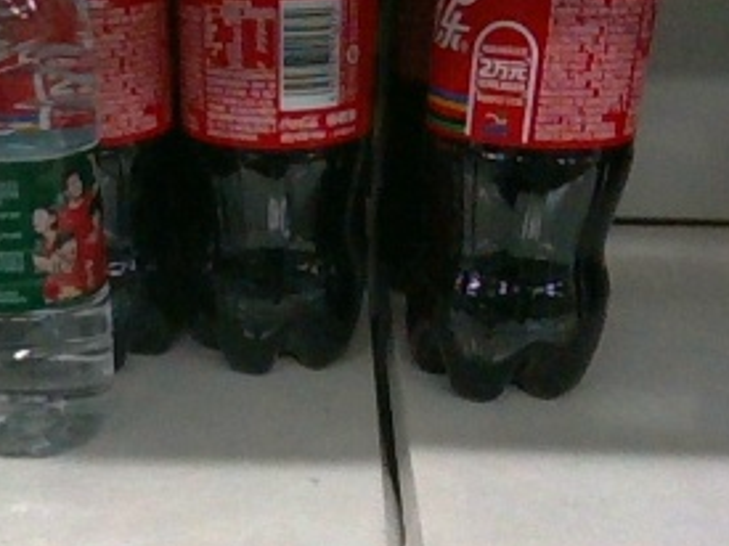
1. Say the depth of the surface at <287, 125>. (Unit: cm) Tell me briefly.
The surface at <287, 125> has a depth from the camera of 41.6 cm.
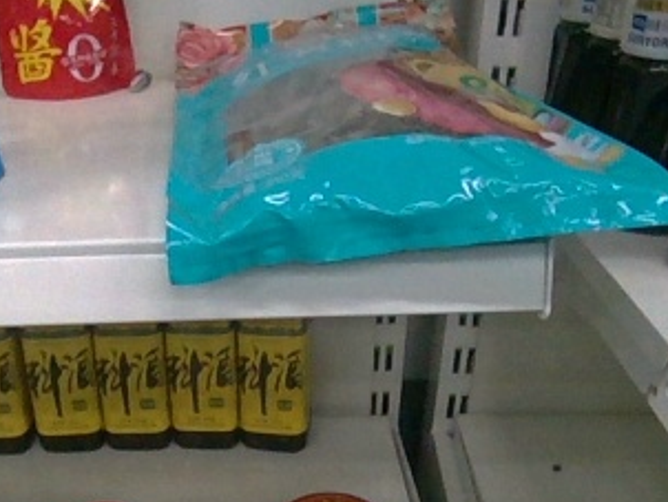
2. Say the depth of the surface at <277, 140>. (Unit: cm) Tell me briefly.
The surface at <277, 140> has a depth from the camera of 40.9 cm.
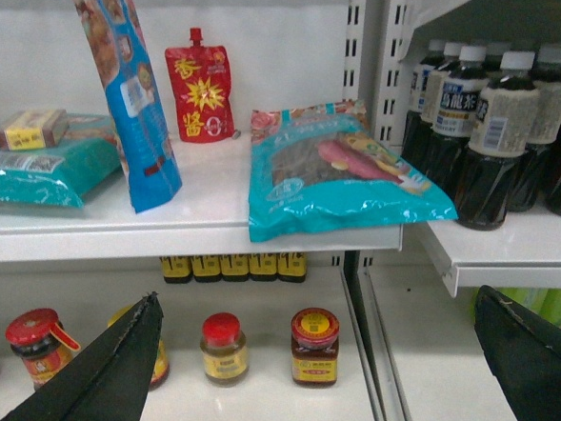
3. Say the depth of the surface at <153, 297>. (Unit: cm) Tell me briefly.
The surface at <153, 297> has a depth from the camera of 9.9 cm.
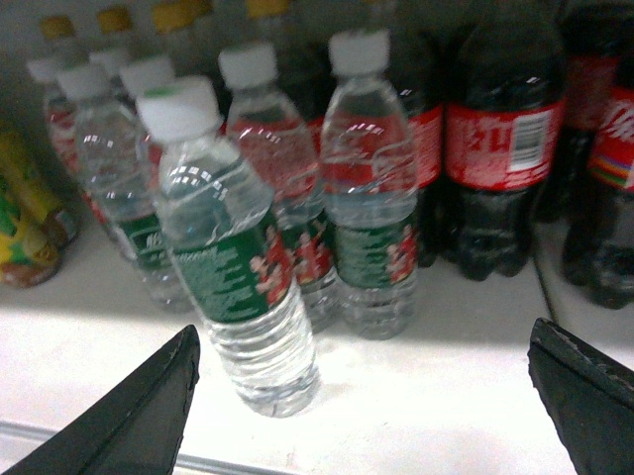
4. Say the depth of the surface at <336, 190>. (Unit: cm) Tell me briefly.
The surface at <336, 190> has a depth from the camera of 25.5 cm.
